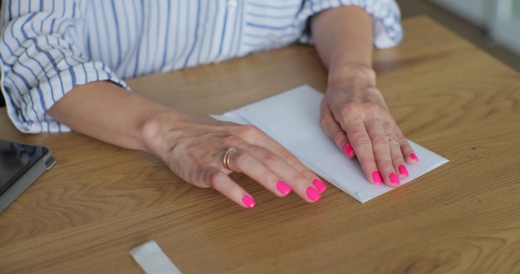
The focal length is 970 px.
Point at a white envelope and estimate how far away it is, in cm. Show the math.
Location: (316, 142)
Opposite edges: (211, 115), (407, 182)
Apparent span = √((407 − 211)² + (182 − 115)²) = 207 px
Real span ≈ 21.5 cm
Distance from the camera = focal length × real span / apparent span = 970 × 21.5 / 207 = 100.7 cm
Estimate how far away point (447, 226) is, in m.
0.858
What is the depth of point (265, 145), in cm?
94.0
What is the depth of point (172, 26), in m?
1.158
